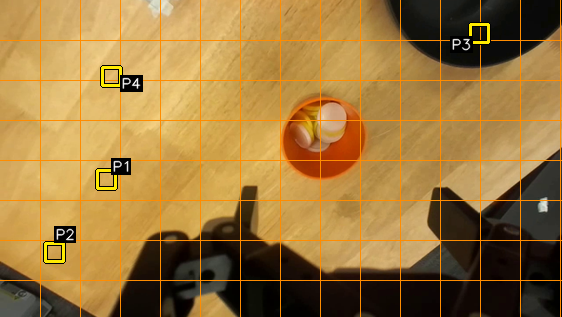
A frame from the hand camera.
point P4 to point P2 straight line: 260 millimetres
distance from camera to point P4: 353 millimetres
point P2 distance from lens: 435 millimetres
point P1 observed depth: 397 millimetres
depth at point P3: 318 millimetres
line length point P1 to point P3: 443 millimetres
